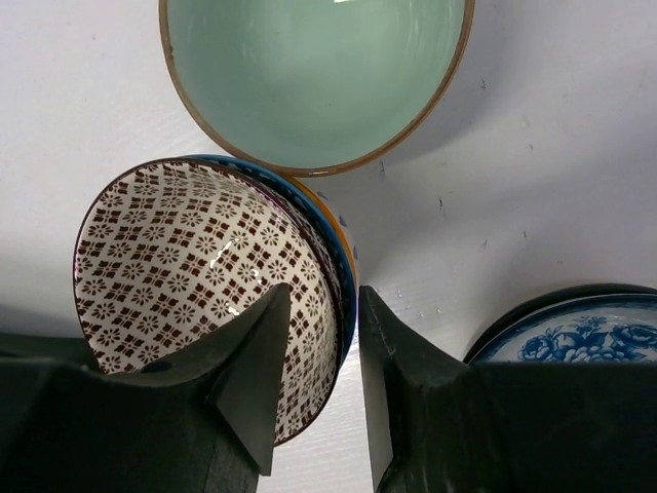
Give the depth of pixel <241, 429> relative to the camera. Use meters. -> 0.08 metres
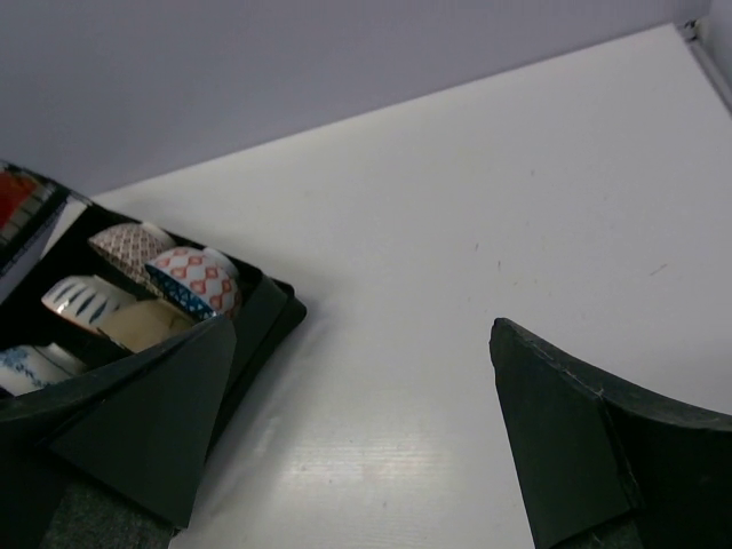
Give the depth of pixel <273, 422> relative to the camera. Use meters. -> 0.49 metres
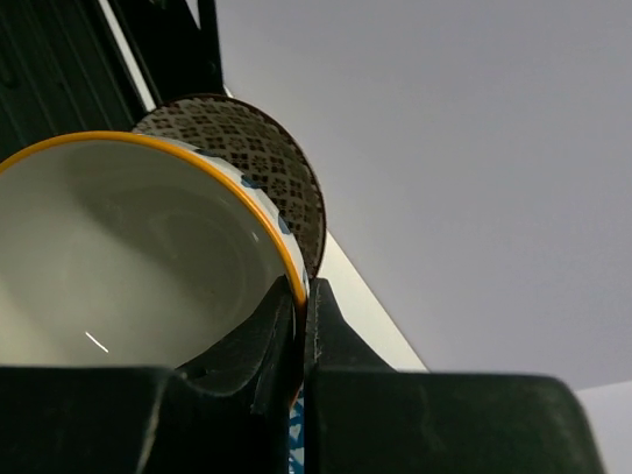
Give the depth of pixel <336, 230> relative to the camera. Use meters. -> 0.60 metres
